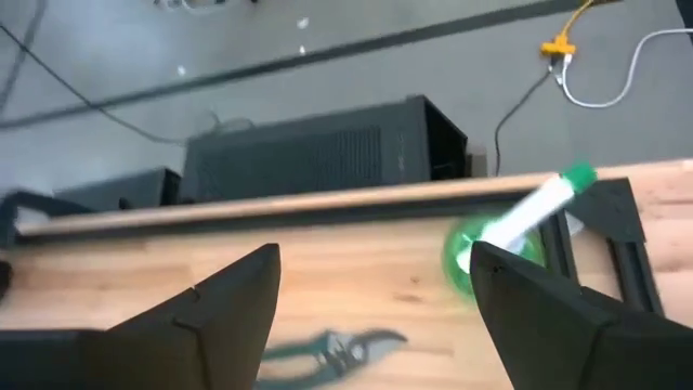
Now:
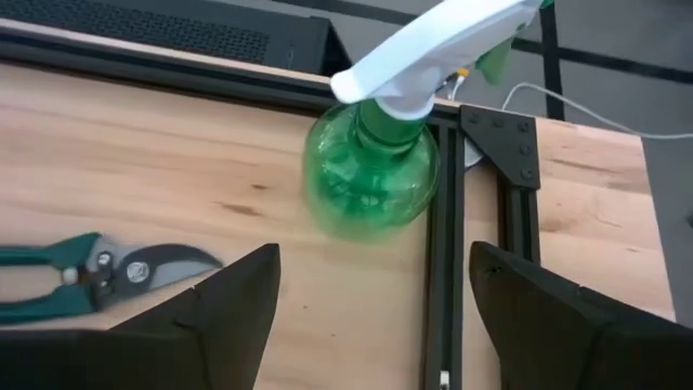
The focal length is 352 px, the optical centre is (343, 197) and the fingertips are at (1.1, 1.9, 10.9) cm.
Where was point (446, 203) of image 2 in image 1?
[559, 263]
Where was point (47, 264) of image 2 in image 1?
[307, 353]
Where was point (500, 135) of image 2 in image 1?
[596, 203]
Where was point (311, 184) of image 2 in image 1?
[449, 272]
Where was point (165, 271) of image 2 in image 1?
[373, 348]
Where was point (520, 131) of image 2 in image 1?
[614, 194]
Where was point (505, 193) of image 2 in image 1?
[614, 248]
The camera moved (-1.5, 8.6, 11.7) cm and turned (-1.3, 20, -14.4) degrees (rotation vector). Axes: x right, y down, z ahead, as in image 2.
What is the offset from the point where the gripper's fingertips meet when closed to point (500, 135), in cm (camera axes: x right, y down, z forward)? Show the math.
In image 1: (596, 203)
Lens distortion: small
Corrected for the turn = (596, 203) rotated by (1.3, -20, 14.4) degrees = (436, 234)
Disparity in y = 234 − 135 = 99 px
Pixels from centre = 234 − 197 = 37 px
Depth = (focal length × move down − pixels from centre × move ahead) ÷ disparity = (352 × 8.6 − 37 × 11.7) ÷ 99 = (3027.2 − 432.9) ÷ 99 = 2594.3 ÷ 99 = 26.2 cm
Right of the camera ≈ 11.9 cm
Down from the camera ≈ -4.6 cm
From the fingertips = (right, down, depth) − fingertips = (11.9, -4.6, 26.2) − (1.1, 1.9, 10.9) = (10.8, -6.5, 15.3) cm
Between the fingers? no
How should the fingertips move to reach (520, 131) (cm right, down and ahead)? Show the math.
In image 1: (614, 194)
Lens distortion: small
Corrected for the turn = (614, 194) rotated by (1.3, -20, 14.4) degrees = (450, 230)
Disparity in y = 230 − 131 = 99 px
Pixels from centre = 230 − 197 = 33 px
Depth = (focal length × move down − pixels from centre × move ahead) ÷ disparity = (352 × 8.6 − 33 × 11.7) ÷ 99 = (3027.2 − 386.1) ÷ 99 = 2641.1 ÷ 99 = 26.7 cm
Right of the camera = (x − centre x) × depth ÷ focal length = (520 − 343) × 26.7 ÷ 352 = 13.4 cm
Down from the camera = (y − centre y) × depth ÷ focal length = (131 − 197) × 26.7 ÷ 352 = -5.0 cm
From the fingertips = (right, down, depth) − fingertips = (13.4, -5.0, 26.7) − (1.1, 1.9, 10.9) = (12.3, -6.9, 15.8) cm
Between the fingers? no
